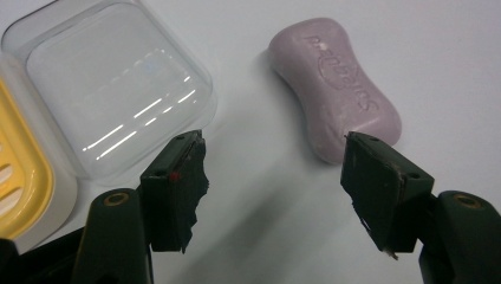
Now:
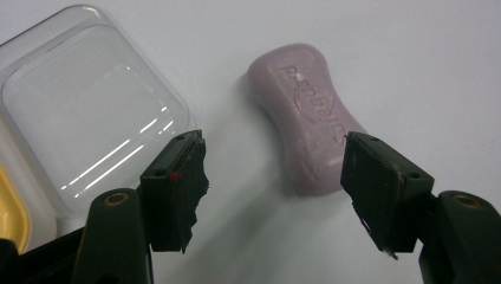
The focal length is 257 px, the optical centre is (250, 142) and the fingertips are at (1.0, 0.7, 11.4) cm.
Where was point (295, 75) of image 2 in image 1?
[319, 44]
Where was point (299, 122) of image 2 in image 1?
[323, 88]
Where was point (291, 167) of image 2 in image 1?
[313, 134]
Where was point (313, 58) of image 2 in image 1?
[336, 30]
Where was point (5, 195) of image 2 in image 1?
[32, 155]
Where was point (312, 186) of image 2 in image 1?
[336, 151]
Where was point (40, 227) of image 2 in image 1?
[63, 186]
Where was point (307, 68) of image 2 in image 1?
[331, 38]
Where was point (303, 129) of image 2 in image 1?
[327, 95]
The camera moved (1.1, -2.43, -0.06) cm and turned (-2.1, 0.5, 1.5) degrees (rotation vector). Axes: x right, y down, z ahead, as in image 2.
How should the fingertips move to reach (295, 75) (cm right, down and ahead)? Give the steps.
In image 1: (319, 44)
Lens distortion: small
Corrected for the turn = (319, 44) rotated by (2.1, -0.5, -1.5) degrees = (315, 32)
Parallax in y = 32 − 75 = -43 px
Pixels from centre = 32 − 142 = -110 px
Depth = (focal length × move down − pixels from centre × move ahead) ÷ parallax = (257 × (-2.43) − (-110) × (-0.06)) ÷ (-43) = (-624.51 − 6.6) ÷ (-43) = -631.11 ÷ (-43) = 14.7 cm
Right of the camera = (x − centre x) × depth ÷ focal length = (295 − 250) × 14.7 ÷ 257 = 2.6 cm
Down from the camera = (y − centre y) × depth ÷ focal length = (75 − 142) × 14.7 ÷ 257 = -3.8 cm
Offset = (right, down, depth) − fingertips = (2.6, -3.8, 14.7) − (1.0, 0.7, 11.4) = (1.6, -4.5, 3.3) cm
If I closed now, would that point be between the fingertips? no
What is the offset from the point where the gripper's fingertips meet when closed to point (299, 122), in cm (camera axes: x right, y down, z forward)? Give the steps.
In image 1: (323, 88)
Lens distortion: small
Corrected for the turn = (323, 88) rotated by (2.1, -0.5, -1.5) degrees = (320, 76)
Parallax in y = 76 − 122 = -46 px
Pixels from centre = 76 − 142 = -66 px
Depth = (focal length × move down − pixels from centre × move ahead) ÷ parallax = (257 × (-2.43) − (-66) × (-0.06)) ÷ (-46) = (-624.51 − 3.96) ÷ (-46) = -628.47 ÷ (-46) = 13.7 cm
Right of the camera = (x − centre x) × depth ÷ focal length = (299 − 250) × 13.7 ÷ 257 = 2.6 cm
Down from the camera = (y − centre y) × depth ÷ focal length = (122 − 142) × 13.7 ÷ 257 = -1.1 cm
Offset = (right, down, depth) − fingertips = (2.6, -1.1, 13.7) − (1.0, 0.7, 11.4) = (1.6, -1.8, 2.3) cm
If I closed now, would that point be between the fingertips? no
